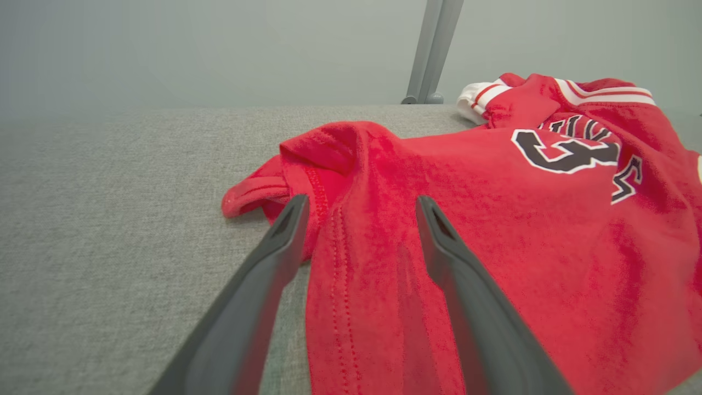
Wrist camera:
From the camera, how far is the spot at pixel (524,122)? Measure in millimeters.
220 millimetres
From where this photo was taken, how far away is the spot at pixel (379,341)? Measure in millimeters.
101 millimetres
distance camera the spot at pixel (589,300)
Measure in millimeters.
123 millimetres
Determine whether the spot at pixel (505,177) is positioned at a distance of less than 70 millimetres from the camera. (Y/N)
N
